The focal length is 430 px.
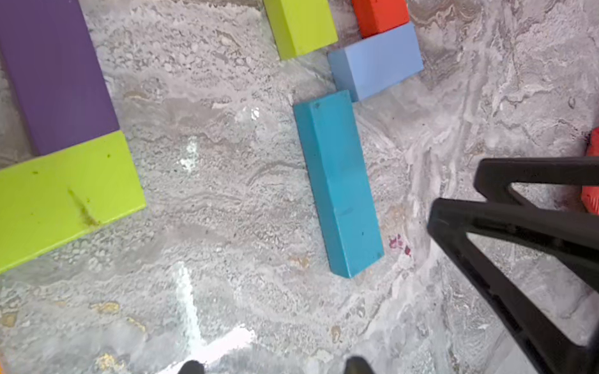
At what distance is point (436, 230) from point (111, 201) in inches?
4.91

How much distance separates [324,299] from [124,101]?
0.468 feet

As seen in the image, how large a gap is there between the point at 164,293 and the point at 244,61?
0.349 ft

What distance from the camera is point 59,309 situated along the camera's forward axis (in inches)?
6.41

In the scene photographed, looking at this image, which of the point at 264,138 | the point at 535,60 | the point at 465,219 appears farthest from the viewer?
the point at 535,60

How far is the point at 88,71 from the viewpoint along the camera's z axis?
0.15 metres

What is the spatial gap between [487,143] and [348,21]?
0.16 m

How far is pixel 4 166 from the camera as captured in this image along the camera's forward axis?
0.15 m

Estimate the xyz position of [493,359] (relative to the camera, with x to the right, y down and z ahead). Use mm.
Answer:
(144, 118, 347)

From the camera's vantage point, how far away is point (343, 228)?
229mm

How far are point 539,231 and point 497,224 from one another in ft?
0.05

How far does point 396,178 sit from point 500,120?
0.421ft

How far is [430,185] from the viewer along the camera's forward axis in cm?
29.5

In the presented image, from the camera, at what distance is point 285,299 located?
22.7cm

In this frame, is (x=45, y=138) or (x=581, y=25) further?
(x=581, y=25)

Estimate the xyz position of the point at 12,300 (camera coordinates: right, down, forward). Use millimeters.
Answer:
(-103, 37, 153)

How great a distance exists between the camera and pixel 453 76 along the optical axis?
0.31 m

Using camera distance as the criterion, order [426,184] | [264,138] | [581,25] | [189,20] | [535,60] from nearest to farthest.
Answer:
1. [189,20]
2. [264,138]
3. [426,184]
4. [535,60]
5. [581,25]

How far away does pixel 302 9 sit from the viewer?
20.5cm

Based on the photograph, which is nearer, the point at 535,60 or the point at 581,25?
the point at 535,60

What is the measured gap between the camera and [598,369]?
140 millimetres

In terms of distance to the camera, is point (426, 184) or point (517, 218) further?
point (426, 184)

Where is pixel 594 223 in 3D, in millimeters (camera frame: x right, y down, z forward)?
(86, 9, 134)
